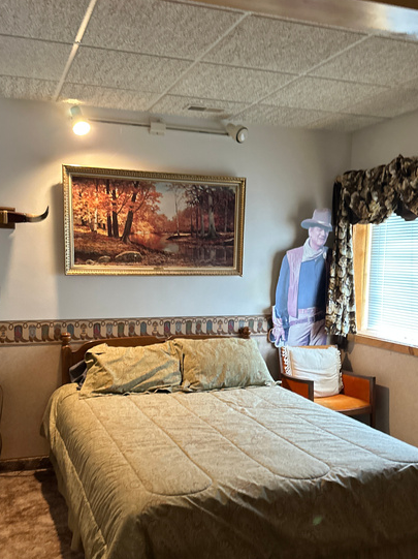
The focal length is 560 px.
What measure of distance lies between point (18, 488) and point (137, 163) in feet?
7.73

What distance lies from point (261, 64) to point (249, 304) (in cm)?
192

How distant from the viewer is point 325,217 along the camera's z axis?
14.5 ft

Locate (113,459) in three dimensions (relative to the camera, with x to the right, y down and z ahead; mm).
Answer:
(-428, 801, 2437)

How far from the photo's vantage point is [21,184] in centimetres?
377

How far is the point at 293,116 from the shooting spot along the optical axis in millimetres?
4147

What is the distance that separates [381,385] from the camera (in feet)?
13.9

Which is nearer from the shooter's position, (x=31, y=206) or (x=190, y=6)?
(x=190, y=6)

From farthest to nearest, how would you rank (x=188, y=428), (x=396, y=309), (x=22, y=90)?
(x=396, y=309) > (x=22, y=90) > (x=188, y=428)

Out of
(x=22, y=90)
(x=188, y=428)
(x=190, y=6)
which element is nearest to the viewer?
(x=190, y=6)

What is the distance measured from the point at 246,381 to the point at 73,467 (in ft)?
4.69

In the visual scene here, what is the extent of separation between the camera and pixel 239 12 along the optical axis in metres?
2.41

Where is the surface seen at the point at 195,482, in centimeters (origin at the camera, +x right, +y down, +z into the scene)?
(-5, 81, 219)

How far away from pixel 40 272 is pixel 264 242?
1.74 meters

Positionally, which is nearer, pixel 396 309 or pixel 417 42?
pixel 417 42

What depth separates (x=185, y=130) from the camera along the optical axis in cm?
419

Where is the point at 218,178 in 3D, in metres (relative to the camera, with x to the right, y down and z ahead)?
(0.07, -0.75, 4.25)

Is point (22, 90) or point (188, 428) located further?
point (22, 90)

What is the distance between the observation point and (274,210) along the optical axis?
4.49 meters

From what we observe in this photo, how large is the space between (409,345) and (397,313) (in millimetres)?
353

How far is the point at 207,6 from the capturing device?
2362mm

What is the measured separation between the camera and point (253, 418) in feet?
10.2

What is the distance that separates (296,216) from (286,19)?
7.23 ft
